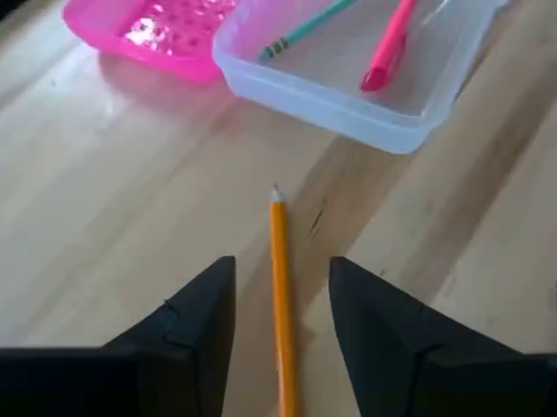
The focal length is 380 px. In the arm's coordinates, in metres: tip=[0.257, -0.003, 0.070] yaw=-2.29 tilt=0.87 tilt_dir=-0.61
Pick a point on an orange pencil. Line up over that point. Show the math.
Orange pencil: at (281, 289)
Going straight down, the gripper lands at: (296, 333)
Gap right in the image ~ -0.006 m
Gap up in the image ~ 0.022 m
Image right, in the arm's axes = (cos(yaw), sin(yaw)) = (cos(-2.29), sin(-2.29)) = (-0.659, -0.752)
Image up, in the arm's axes = (-sin(yaw), cos(yaw)) = (0.752, -0.659)
Move = gap right * image right + gap up * image up = -0.006 * (-0.659, -0.752) + 0.022 * (0.752, -0.659) = (0.020, -0.010) m
Goal = tip + move = (0.257, -0.003) + (0.020, -0.010) = (0.277, -0.013) m
Length of the move = sqrt(0.020**2 + (-0.010)**2) = 0.022 m
Lined up to begin with (within 0.02 m)? 0.022 >= 0.02, so no
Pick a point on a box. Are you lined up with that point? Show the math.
Box: at (355, 70)
Going straight down, the gripper lands at: (296, 333)
Gap right in the image ~ 0.048 m
Gap up in the image ~ 0.163 m
Image right, in the arm's axes = (cos(yaw), sin(yaw)) = (cos(-2.29), sin(-2.29)) = (-0.659, -0.752)
Image up, in the arm's axes = (-sin(yaw), cos(yaw)) = (0.752, -0.659)
Move = gap right * image right + gap up * image up = 0.048 * (-0.659, -0.752) + 0.163 * (0.752, -0.659) = (0.091, -0.144) m
Goal = tip + move = (0.257, -0.003) + (0.091, -0.144) = (0.348, -0.147) m
Length of the move = sqrt(0.091**2 + (-0.144)**2) = 0.170 m
Lined up (within 0.02 m)? 0.170 >= 0.02, so no
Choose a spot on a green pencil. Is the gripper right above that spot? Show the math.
Green pencil: at (303, 27)
Going straight down, the gripper lands at: (296, 333)
Gap right in the image ~ 0.018 m
Gap up in the image ~ 0.203 m
Image right, in the arm's axes = (cos(yaw), sin(yaw)) = (cos(-2.29), sin(-2.29)) = (-0.659, -0.752)
Image up, in the arm's axes = (-sin(yaw), cos(yaw)) = (0.752, -0.659)
Move = gap right * image right + gap up * image up = 0.018 * (-0.659, -0.752) + 0.203 * (0.752, -0.659) = (0.141, -0.147) m
Goal = tip + move = (0.257, -0.003) + (0.141, -0.147) = (0.398, -0.150) m
Length of the move = sqrt(0.141**2 + (-0.147)**2) = 0.204 m
Lined up (within 0.02 m)? 0.204 >= 0.02, so no
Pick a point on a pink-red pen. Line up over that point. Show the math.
Pink-red pen: at (389, 46)
Going straight down, the gripper lands at: (296, 333)
Gap right in the image ~ 0.069 m
Gap up in the image ~ 0.170 m
Image right, in the arm's axes = (cos(yaw), sin(yaw)) = (cos(-2.29), sin(-2.29)) = (-0.659, -0.752)
Image up, in the arm's axes = (-sin(yaw), cos(yaw)) = (0.752, -0.659)
Move = gap right * image right + gap up * image up = 0.069 * (-0.659, -0.752) + 0.170 * (0.752, -0.659) = (0.082, -0.164) m
Goal = tip + move = (0.257, -0.003) + (0.082, -0.164) = (0.339, -0.167) m
Length of the move = sqrt(0.082**2 + (-0.164)**2) = 0.183 m
Lined up to begin with (within 0.02 m)? 0.183 >= 0.02, so no
